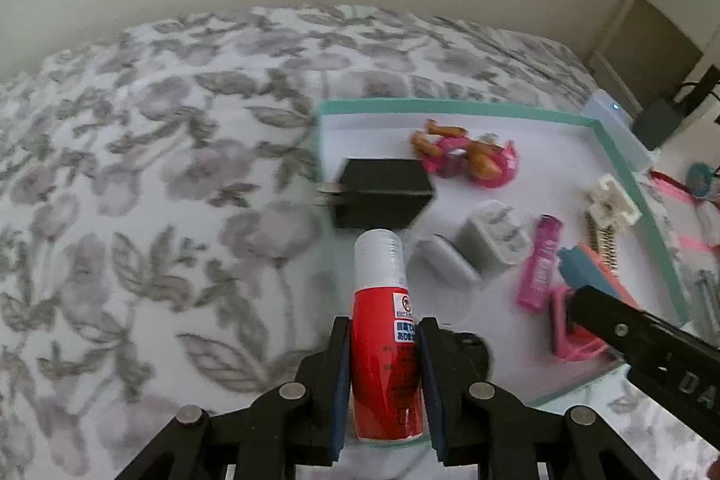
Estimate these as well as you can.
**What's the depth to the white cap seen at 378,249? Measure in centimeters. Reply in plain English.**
The white cap seen at 378,249 lies at roughly 12.3 cm from the camera.

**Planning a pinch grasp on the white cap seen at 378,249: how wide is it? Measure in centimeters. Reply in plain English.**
The white cap seen at 378,249 is roughly 1.8 cm across.

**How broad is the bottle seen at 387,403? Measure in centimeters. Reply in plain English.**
Measured across, the bottle seen at 387,403 comes to 2.1 cm.

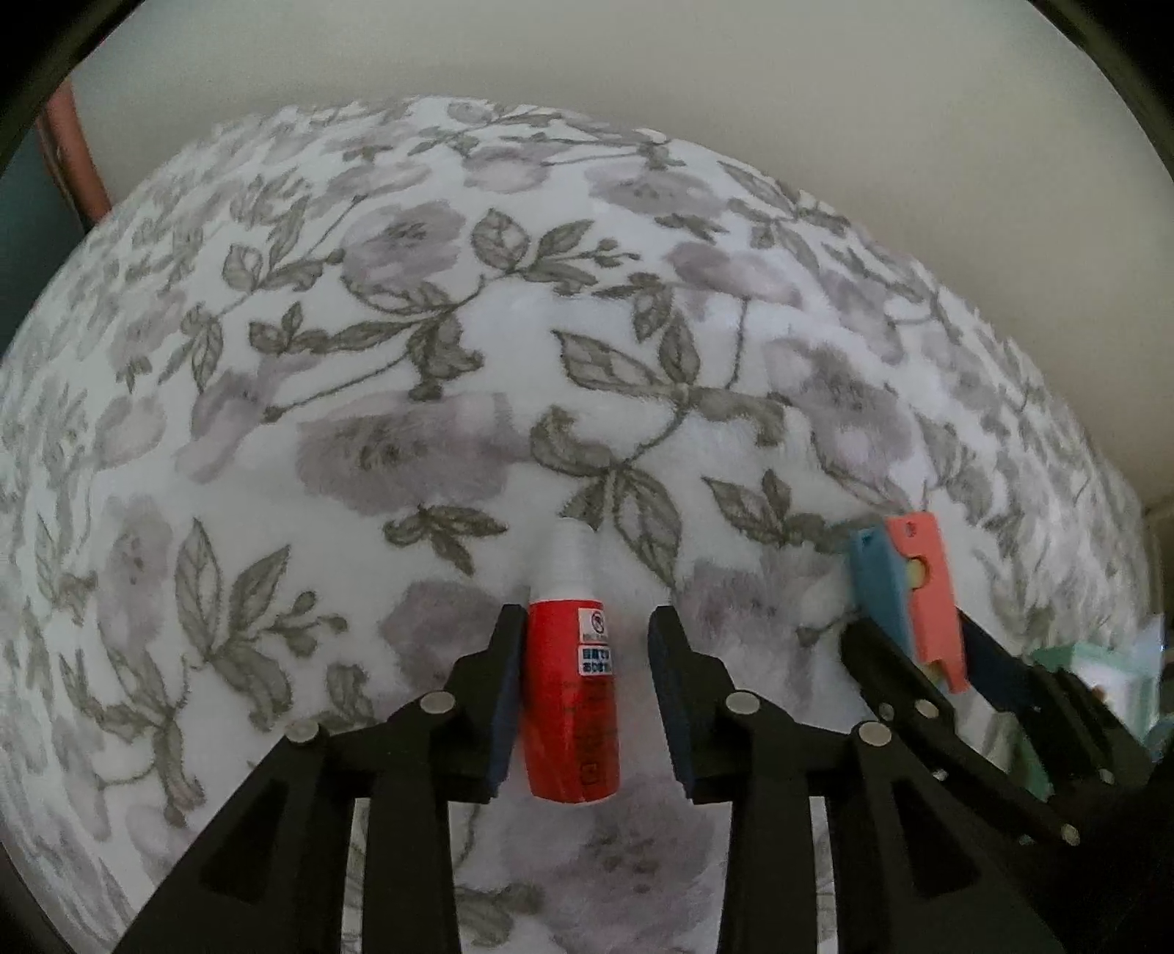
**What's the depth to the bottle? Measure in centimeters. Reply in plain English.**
The bottle lies at roughly 10.1 cm from the camera.

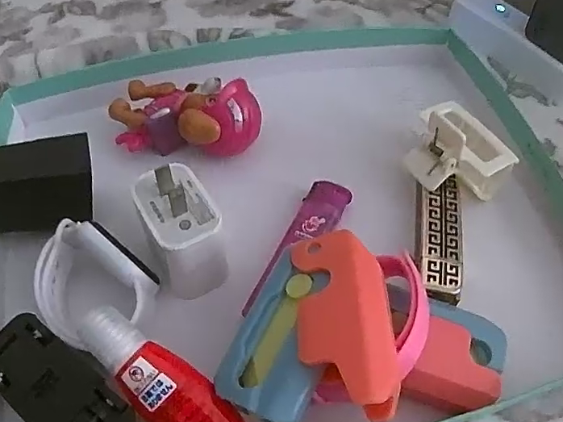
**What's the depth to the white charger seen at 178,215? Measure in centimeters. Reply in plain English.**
The white charger seen at 178,215 lies at roughly 19.1 cm from the camera.

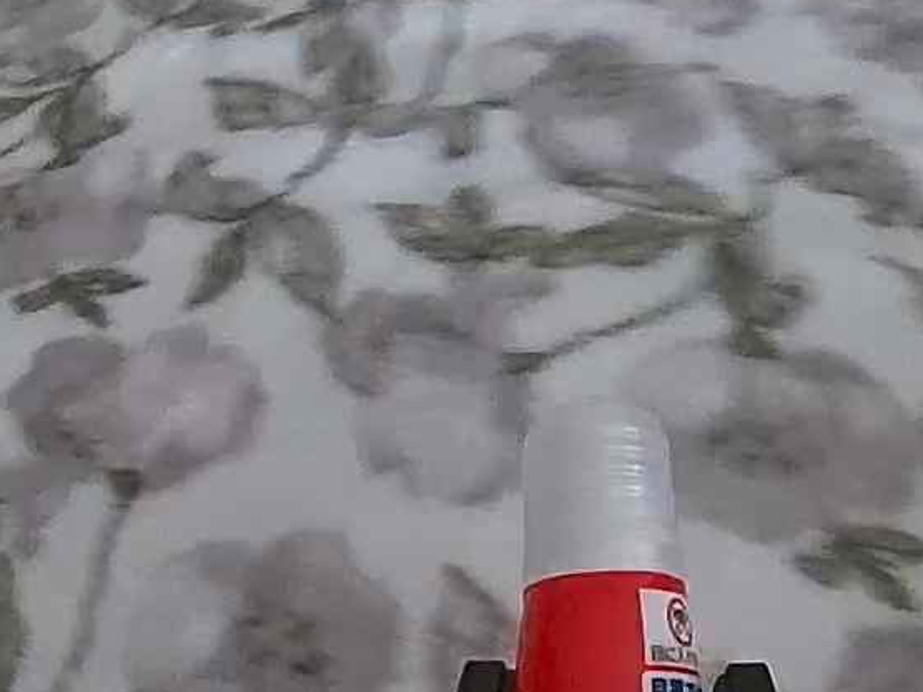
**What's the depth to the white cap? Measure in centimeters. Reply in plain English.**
The white cap lies at roughly 12.3 cm from the camera.

